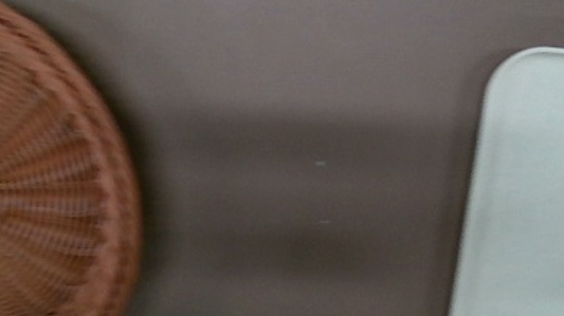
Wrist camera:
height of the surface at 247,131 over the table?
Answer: 0.0 cm
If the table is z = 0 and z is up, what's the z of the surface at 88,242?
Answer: 1.6 cm
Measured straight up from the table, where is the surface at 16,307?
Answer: 1.6 cm
